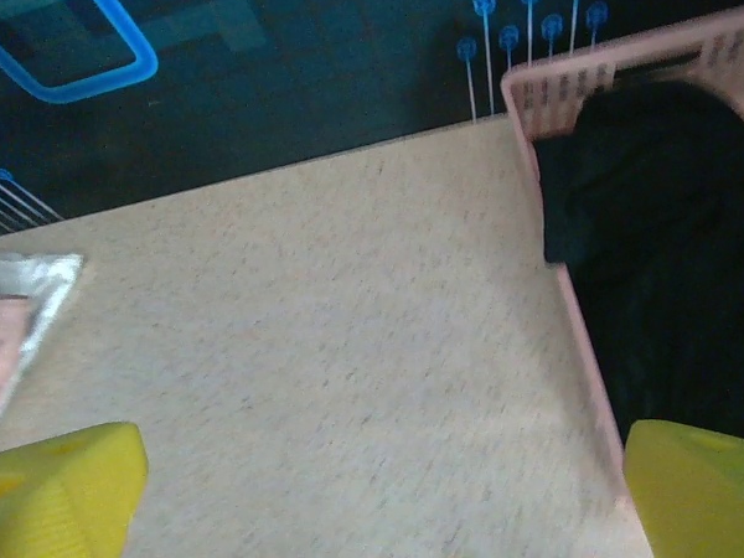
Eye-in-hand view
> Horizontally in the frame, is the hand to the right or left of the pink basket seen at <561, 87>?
Left.
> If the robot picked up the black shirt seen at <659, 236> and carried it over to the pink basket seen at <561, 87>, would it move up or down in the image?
Up.
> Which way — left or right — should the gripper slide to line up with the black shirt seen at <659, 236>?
Right.
